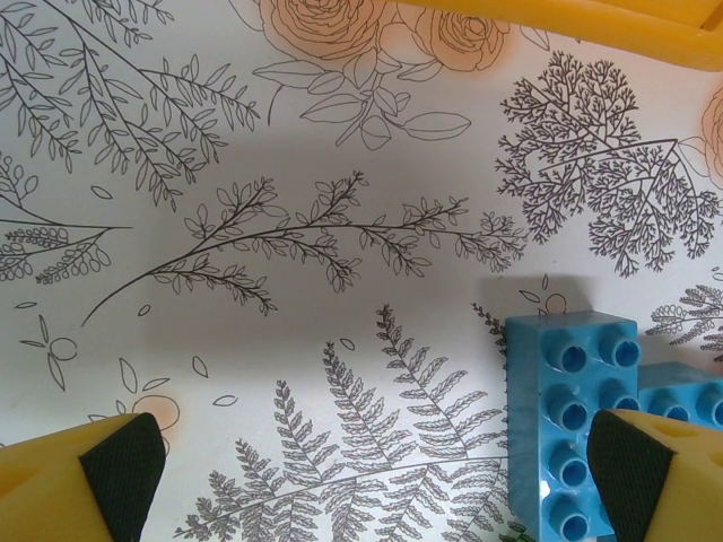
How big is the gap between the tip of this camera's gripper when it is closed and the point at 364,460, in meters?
0.05

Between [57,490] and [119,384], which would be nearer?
[57,490]

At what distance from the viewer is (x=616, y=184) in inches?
5.57

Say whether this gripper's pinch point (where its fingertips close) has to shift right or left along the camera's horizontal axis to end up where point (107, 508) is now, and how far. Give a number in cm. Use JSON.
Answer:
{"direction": "left", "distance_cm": 4.7}

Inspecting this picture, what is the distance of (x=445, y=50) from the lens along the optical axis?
130mm

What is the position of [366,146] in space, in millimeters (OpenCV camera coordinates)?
(0, -37, 128)

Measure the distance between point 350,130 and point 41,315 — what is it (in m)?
0.10

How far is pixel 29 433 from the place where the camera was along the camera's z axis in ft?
0.39

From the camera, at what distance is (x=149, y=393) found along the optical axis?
124 millimetres

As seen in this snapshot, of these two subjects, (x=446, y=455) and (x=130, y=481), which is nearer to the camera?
(x=130, y=481)

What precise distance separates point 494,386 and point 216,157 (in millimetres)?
109

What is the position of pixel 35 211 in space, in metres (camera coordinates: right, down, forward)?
(-0.088, -0.016, 0.116)

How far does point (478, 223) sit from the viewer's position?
13.5 cm

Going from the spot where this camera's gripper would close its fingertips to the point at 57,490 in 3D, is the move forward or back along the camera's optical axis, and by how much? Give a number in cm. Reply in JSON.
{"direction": "back", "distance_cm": 2.9}

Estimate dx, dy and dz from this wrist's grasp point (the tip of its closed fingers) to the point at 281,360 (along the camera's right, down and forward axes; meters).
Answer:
(-0.026, -0.008, 0.035)

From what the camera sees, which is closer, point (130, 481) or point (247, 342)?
point (130, 481)

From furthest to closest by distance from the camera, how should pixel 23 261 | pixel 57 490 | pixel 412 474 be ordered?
pixel 412 474, pixel 23 261, pixel 57 490

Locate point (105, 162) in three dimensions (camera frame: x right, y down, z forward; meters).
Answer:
(-0.070, -0.030, 0.118)

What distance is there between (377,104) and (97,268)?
3.59 inches

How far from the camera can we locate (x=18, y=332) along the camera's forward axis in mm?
118

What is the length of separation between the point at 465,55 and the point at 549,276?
0.238 ft

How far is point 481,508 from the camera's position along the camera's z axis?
0.467ft

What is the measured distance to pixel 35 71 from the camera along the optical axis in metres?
0.11

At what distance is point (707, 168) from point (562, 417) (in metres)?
0.10

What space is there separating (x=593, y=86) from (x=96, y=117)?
5.79 inches

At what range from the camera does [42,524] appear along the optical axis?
62 millimetres

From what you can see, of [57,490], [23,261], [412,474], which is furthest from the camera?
[412,474]
